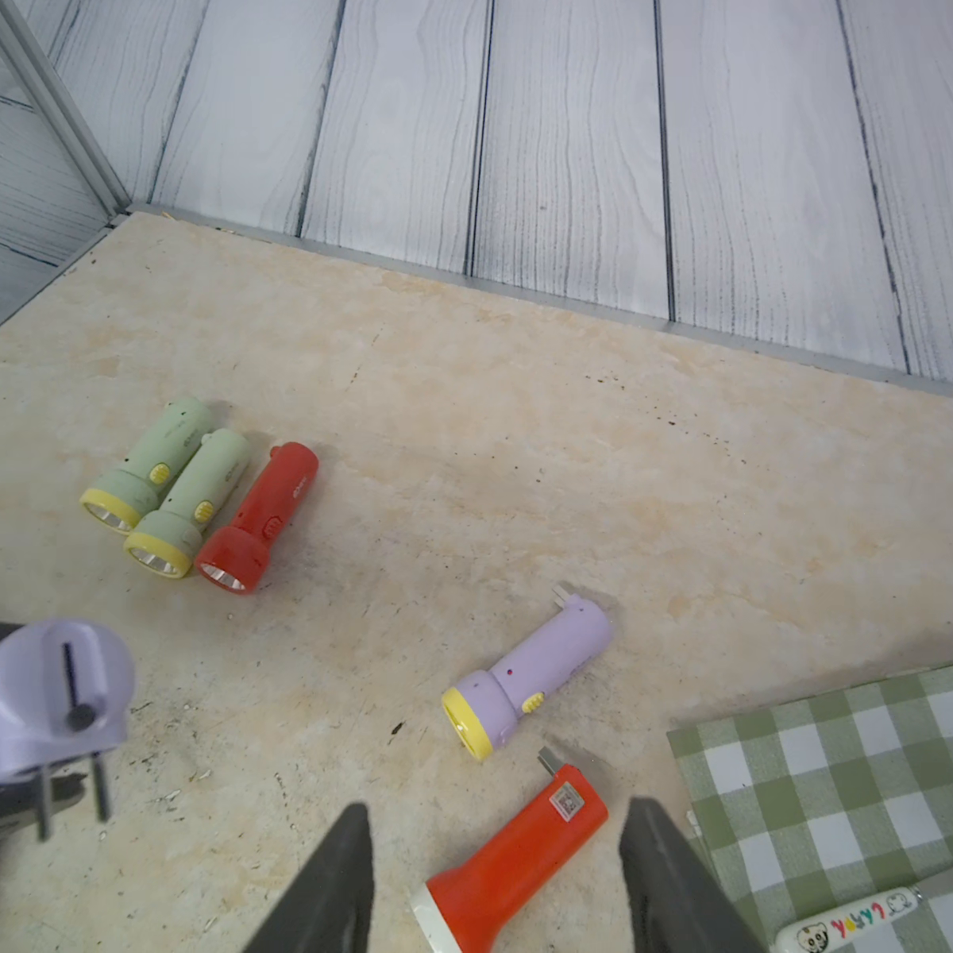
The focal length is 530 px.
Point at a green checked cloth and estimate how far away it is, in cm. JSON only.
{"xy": [839, 785], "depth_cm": 31.4}
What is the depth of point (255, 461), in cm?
47.1
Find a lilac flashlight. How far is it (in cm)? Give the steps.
Pixel: (495, 696)
Opposite edges: (458, 734), (596, 605)
Apparent size = √((596 − 458)² + (734 − 605)²) = 189 px
Physical size ≈ 11.7 cm
Depth = focal length × physical size ÷ apparent size = 530 × 11.7 ÷ 189 = 32.8 cm
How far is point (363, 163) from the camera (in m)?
0.55
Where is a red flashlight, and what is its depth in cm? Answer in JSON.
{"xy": [236, 553], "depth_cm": 38.4}
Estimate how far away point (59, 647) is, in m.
0.14
